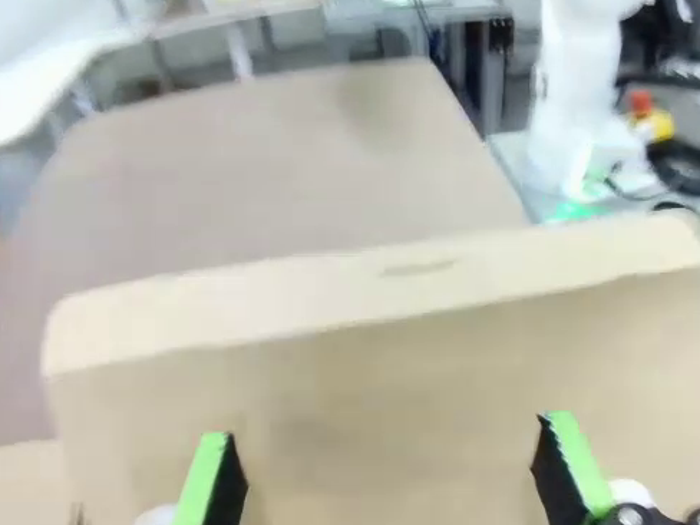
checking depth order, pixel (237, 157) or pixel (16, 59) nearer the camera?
pixel (237, 157)
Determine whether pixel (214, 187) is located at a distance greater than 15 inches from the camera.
yes
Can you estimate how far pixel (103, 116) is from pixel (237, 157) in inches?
~13.1 inches
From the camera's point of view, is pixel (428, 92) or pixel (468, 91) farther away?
pixel (468, 91)
